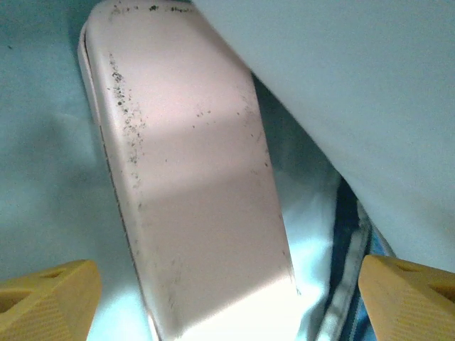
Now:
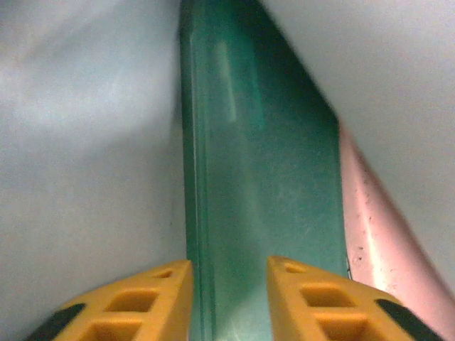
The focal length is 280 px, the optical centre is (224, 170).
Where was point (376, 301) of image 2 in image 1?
on the gripper
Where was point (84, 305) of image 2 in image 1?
on the gripper
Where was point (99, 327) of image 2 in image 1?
on the gripper
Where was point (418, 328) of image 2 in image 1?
on the gripper
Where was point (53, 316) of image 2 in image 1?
on the gripper
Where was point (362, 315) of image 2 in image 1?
on the gripper
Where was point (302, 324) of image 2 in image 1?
on the gripper
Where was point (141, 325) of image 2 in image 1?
on the gripper
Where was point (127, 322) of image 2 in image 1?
on the gripper
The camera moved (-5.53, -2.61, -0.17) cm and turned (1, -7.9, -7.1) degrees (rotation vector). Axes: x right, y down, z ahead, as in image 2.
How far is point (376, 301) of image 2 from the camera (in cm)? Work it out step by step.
In image 1: it moves with the camera, so can't triangulate
Depth ≈ 6.3 cm
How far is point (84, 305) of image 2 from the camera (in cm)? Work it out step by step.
In image 1: it moves with the camera, so can't triangulate
Depth ≈ 6.4 cm
